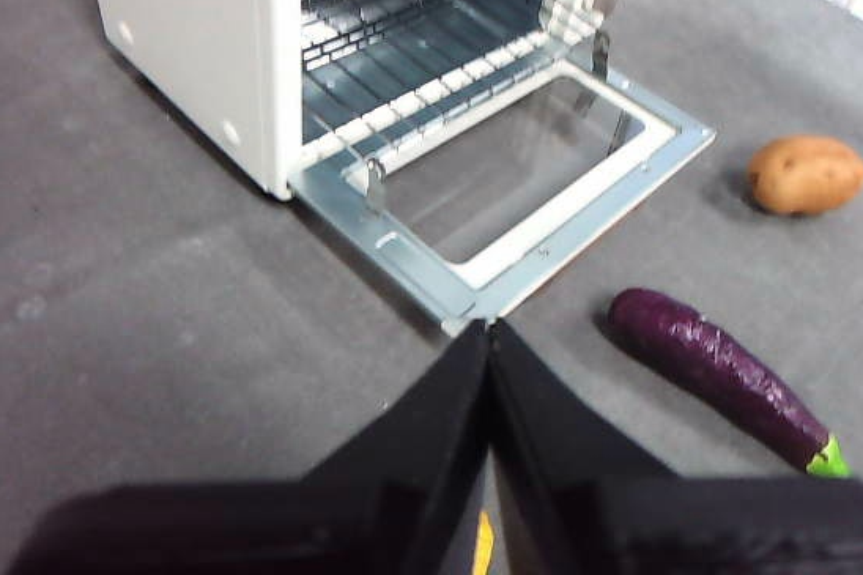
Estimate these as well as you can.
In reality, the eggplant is 4cm wide.
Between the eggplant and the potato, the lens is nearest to the eggplant.
